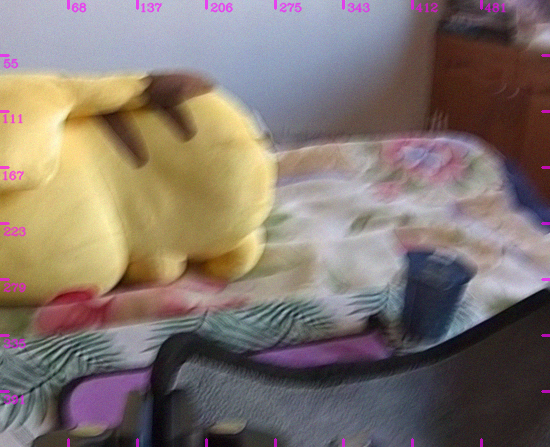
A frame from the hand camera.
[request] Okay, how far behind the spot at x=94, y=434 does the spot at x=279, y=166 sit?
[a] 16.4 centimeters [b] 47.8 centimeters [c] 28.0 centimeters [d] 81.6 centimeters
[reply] [d]
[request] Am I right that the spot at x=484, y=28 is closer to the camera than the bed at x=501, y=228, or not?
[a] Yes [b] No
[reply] [b]
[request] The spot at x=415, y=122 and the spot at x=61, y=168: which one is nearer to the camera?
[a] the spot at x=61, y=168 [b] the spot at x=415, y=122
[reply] [a]
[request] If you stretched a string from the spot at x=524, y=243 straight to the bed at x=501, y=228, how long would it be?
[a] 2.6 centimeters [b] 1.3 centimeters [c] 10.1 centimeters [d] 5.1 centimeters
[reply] [d]
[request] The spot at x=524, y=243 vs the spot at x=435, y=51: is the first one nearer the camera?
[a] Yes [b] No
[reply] [a]
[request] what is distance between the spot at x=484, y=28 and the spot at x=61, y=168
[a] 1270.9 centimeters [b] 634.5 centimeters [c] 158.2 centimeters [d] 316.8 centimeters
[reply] [c]
